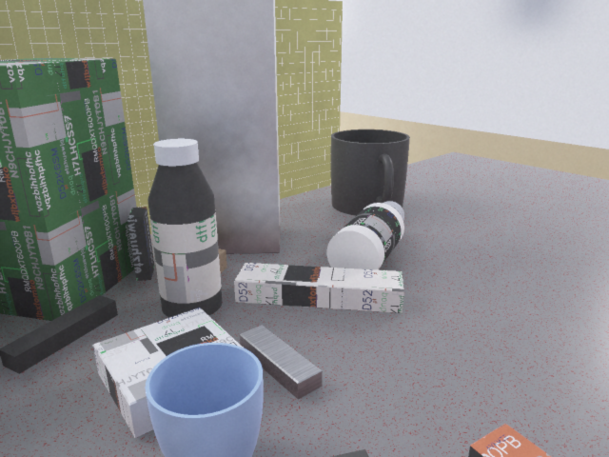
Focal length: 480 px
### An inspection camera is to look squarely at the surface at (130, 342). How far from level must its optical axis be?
90 deg.

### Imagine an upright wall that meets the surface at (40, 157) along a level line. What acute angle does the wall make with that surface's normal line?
90 deg.

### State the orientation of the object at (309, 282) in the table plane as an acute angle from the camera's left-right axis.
8 deg.

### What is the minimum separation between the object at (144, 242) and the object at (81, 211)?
0.3 centimeters.

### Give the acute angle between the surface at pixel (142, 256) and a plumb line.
0 deg.

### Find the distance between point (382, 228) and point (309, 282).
9.0 centimeters.

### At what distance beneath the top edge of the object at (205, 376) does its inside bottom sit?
4.7 centimeters.

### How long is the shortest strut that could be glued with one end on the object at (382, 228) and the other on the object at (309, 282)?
0.7 centimeters.

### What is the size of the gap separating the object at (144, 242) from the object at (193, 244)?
3.8 centimeters.

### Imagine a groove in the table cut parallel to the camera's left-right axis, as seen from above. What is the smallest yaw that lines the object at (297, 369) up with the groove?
51 deg.

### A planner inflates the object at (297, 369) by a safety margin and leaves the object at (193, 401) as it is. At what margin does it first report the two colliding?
3.9 centimeters.

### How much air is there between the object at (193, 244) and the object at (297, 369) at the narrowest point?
5.3 centimeters.

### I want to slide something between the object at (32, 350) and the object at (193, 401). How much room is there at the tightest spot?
13.0 centimeters.

